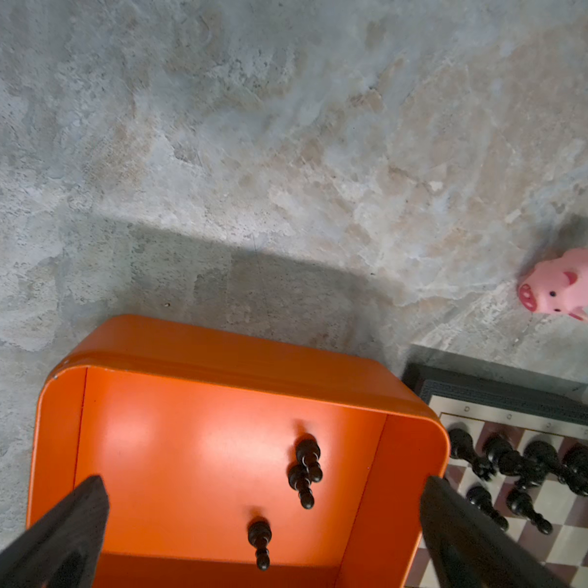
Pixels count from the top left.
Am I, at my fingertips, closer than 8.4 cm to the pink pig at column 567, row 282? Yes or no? no
